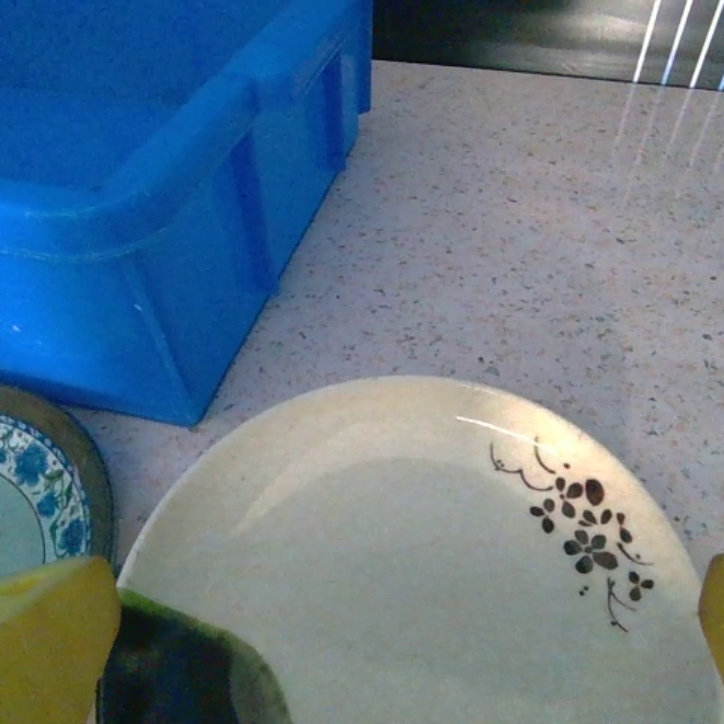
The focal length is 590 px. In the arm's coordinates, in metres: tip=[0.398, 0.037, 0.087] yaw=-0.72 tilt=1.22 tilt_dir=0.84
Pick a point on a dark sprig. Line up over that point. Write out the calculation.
Dark sprig: pixel (593, 552)
Where the gripper would land: (400, 712)
Error right in the image ≈ 0.057 m
Error up in the image ≈ 0.042 m
Image right, in the arm's axes = (cos(yaw), sin(yaw)) = (cos(-0.72), sin(-0.72)) = (0.752, -0.659)
Image up, in the arm's axes = (-sin(yaw), cos(yaw)) = (0.659, 0.752)
Move = error right × image right + error up × image up = 0.057 × (0.752, -0.659) + 0.042 × (0.659, 0.752) = (0.071, -0.006) m
Target = tip + move = (0.398, 0.037) + (0.071, -0.006) = (0.469, 0.031) m
Length of the move = √(0.071² + (-0.006)²) = 0.071 m
Lined up before moving (within 0.02 m)? 0.071 ≥ 0.02, so no
